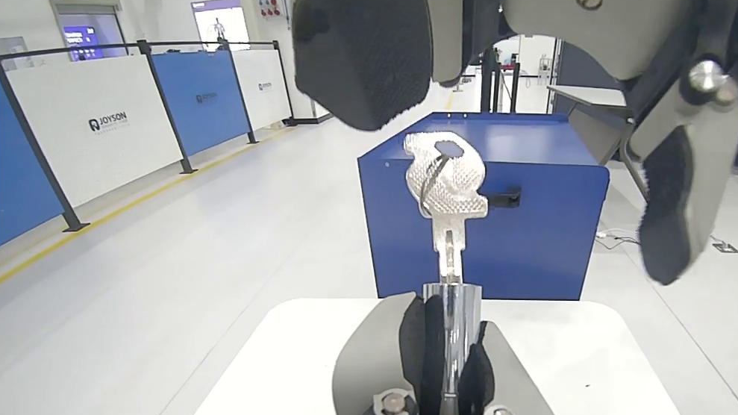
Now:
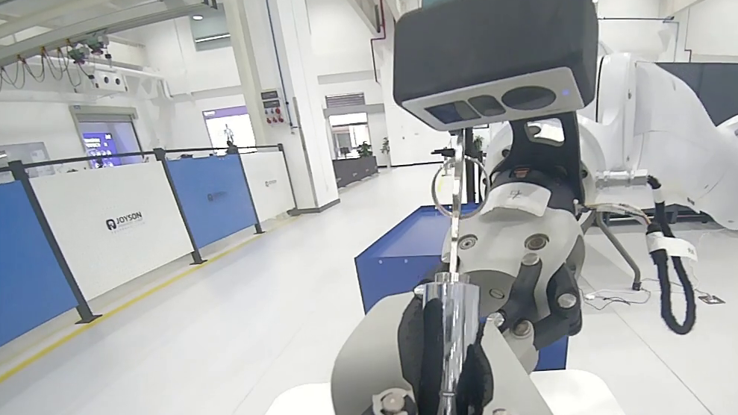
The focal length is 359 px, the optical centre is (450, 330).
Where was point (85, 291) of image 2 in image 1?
[70, 197]
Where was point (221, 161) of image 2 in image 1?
[211, 58]
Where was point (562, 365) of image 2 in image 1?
[576, 296]
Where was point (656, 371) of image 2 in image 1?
[660, 316]
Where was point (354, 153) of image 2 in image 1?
hidden
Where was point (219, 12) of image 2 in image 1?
out of view
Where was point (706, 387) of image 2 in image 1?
[708, 335]
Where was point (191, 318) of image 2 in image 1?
[182, 231]
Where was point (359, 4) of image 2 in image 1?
out of view
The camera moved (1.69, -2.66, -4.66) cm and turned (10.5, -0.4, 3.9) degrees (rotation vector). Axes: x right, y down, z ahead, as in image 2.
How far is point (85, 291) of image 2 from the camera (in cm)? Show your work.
In image 1: (70, 197)
Lens distortion: too large to triangulate
Depth ≈ 272.1 cm
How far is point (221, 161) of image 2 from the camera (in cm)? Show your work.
In image 1: (211, 58)
Lens distortion: too large to triangulate
Depth ≈ 427.1 cm
